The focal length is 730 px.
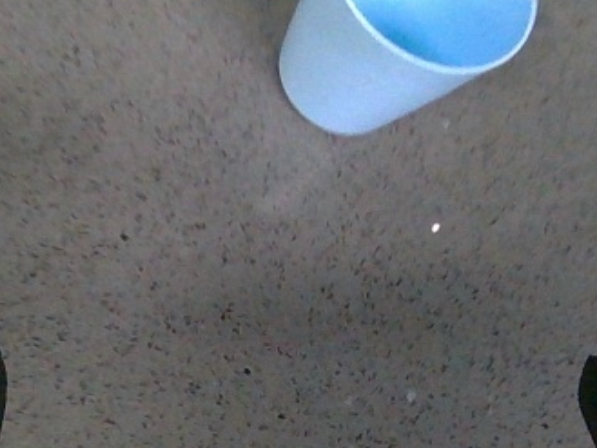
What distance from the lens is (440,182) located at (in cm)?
32.4

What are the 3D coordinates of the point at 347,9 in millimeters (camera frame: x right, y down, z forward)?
(15, -68, 231)

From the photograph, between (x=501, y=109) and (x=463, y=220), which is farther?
(x=501, y=109)

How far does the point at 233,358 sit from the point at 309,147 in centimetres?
9.5

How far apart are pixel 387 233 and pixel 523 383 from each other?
3.25 inches

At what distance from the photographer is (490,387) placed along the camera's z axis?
302 millimetres

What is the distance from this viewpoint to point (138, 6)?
0.976 feet

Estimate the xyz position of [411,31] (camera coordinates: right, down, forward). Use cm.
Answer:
(4.6, -8.0, 30.6)

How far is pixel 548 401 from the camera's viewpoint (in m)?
0.309

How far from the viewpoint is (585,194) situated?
34.8cm

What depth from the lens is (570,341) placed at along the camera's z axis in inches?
12.66

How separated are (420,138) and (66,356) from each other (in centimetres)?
17.8

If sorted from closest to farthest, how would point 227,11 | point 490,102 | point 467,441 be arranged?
point 467,441 → point 227,11 → point 490,102

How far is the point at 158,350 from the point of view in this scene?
0.259 meters

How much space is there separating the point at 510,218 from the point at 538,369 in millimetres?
66

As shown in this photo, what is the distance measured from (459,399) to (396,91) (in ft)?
0.413

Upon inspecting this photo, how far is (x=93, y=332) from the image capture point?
252 millimetres

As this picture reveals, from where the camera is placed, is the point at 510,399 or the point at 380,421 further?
the point at 510,399

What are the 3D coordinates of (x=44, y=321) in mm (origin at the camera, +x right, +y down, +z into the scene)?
(-89, 34, 247)

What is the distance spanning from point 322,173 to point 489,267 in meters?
0.082

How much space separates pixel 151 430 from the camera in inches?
9.81

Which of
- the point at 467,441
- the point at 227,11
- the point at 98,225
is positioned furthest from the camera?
the point at 227,11

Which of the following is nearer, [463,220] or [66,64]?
[66,64]
